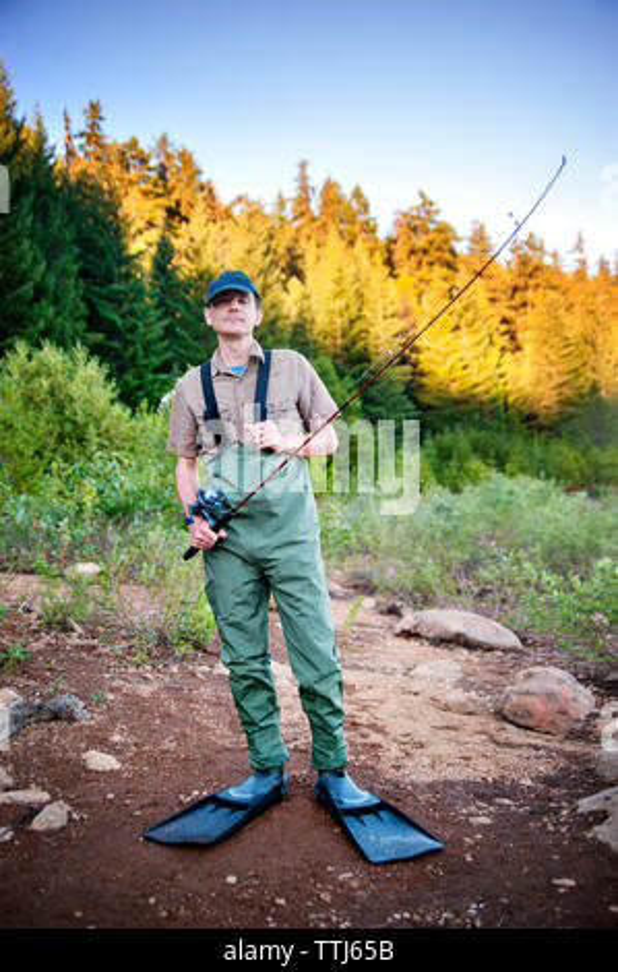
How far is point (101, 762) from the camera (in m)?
2.674
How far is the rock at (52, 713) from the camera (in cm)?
297.3
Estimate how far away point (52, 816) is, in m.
2.232
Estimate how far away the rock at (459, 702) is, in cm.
373.6
